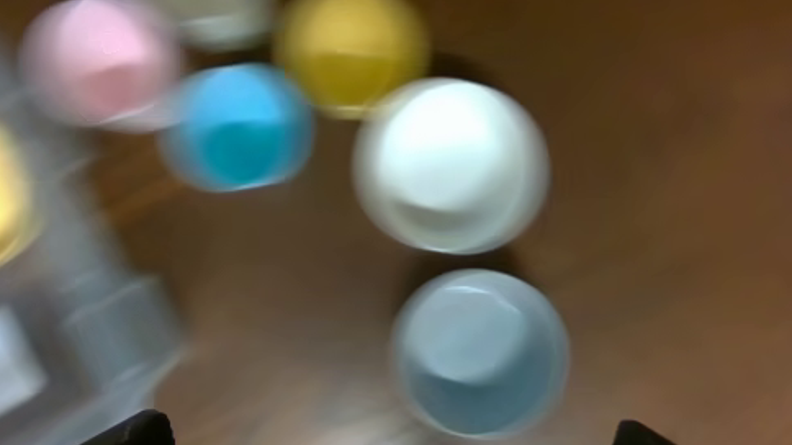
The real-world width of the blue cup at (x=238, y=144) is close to 8 cm.
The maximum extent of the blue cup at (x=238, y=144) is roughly 12 cm.
